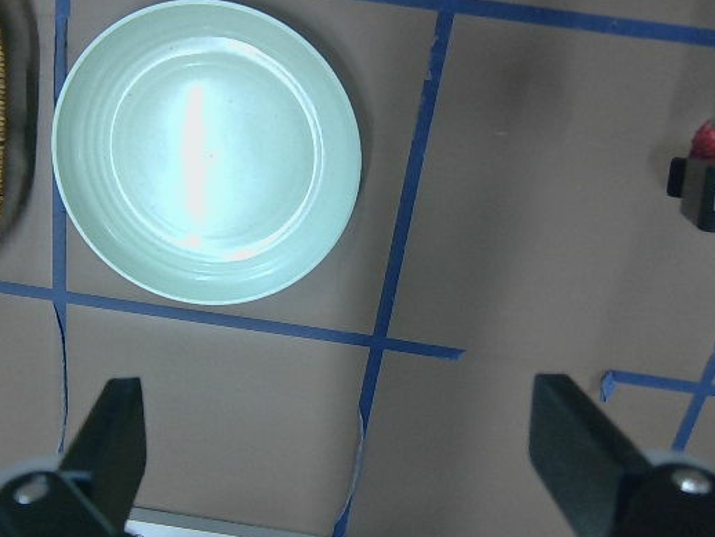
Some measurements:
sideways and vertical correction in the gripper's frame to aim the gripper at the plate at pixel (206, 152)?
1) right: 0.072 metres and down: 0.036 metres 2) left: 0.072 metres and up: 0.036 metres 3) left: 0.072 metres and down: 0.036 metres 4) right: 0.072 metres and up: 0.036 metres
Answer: 2) left: 0.072 metres and up: 0.036 metres
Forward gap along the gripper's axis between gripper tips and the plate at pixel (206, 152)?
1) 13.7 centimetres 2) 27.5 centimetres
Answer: 2) 27.5 centimetres
